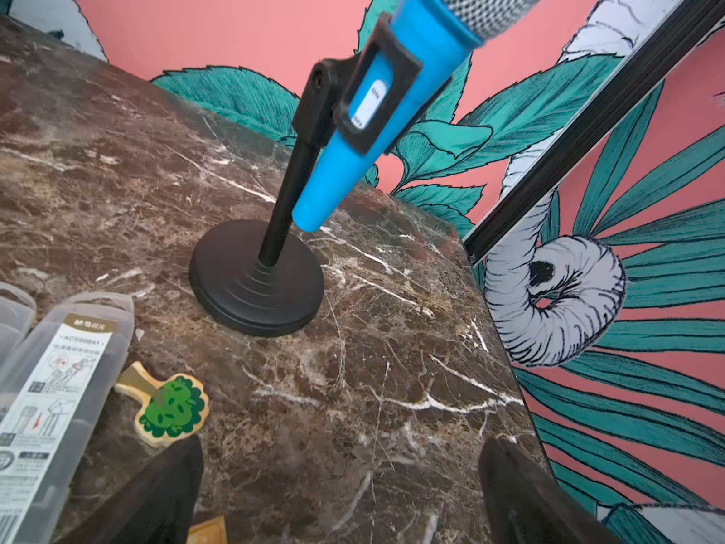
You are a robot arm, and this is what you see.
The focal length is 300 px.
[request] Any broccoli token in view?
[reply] Yes.
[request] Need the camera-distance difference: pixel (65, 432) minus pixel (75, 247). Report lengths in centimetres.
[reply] -6.7 centimeters.
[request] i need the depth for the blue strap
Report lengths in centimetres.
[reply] No blue strap in view.
